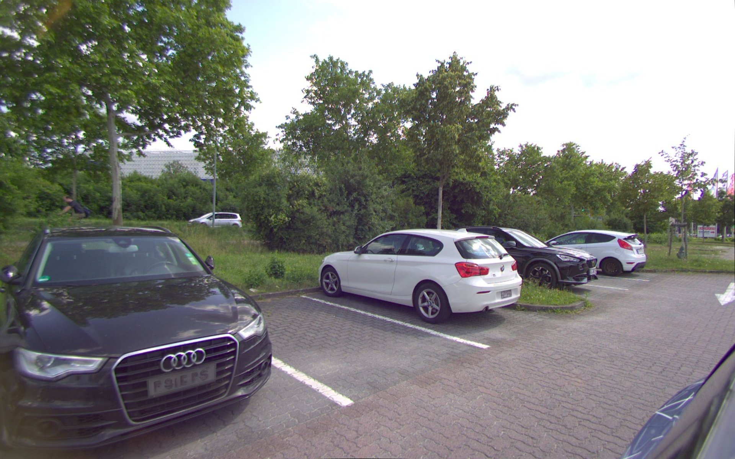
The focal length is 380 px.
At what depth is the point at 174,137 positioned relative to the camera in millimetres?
22769

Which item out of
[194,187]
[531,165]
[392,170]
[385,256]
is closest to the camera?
[385,256]

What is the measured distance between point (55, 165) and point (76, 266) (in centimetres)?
3723

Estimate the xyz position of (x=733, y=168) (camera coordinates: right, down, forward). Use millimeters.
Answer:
(62228, -9153, 63797)

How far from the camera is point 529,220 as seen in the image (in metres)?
27.5

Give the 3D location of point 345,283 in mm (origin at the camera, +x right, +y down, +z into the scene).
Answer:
(-347, 1131, 7644)

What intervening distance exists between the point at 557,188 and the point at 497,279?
47.5 metres

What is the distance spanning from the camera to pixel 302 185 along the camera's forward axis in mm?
15112

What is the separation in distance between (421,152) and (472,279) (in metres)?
4.60

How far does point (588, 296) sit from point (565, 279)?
139cm

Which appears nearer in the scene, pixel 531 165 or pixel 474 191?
pixel 474 191

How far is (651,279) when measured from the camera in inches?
452

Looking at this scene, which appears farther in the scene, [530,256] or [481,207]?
[481,207]

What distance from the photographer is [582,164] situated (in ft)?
182

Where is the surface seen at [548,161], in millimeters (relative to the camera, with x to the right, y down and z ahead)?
(22877, -7505, 46684)

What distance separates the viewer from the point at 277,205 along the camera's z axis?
1408 cm

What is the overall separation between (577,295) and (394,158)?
63.4ft

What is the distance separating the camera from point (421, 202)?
22595 millimetres

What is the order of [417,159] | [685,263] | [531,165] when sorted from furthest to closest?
[531,165] → [685,263] → [417,159]

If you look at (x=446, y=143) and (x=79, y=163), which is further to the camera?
(x=79, y=163)

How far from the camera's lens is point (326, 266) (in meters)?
8.24

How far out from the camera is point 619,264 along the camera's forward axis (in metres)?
12.3

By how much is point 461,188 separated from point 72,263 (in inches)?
752
